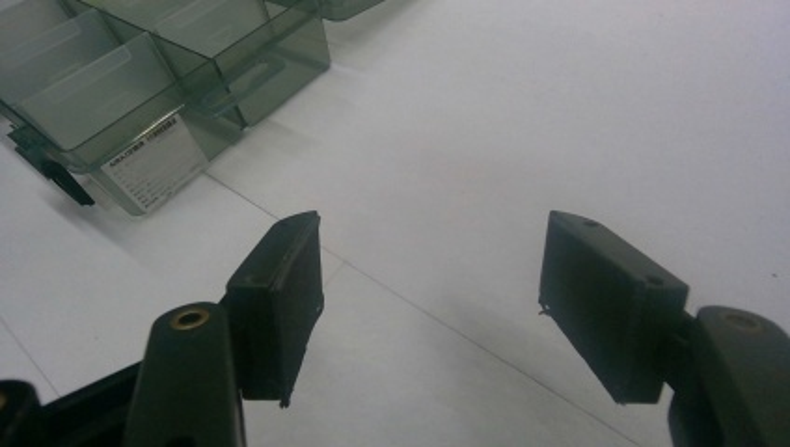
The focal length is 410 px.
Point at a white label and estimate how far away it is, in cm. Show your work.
Pixel: (151, 168)
Endpoints: (123, 191), (193, 138)
Size in the image = √((193 - 123)² + (191 - 138)²) = 88 px
Real size ≈ 3.4 cm
Depth = focal length · real size / size in the image = 410 · 3.4 / 88 = 15.8 cm
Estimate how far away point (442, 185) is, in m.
0.168
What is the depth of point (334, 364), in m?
0.131
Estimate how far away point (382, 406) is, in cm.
12.3
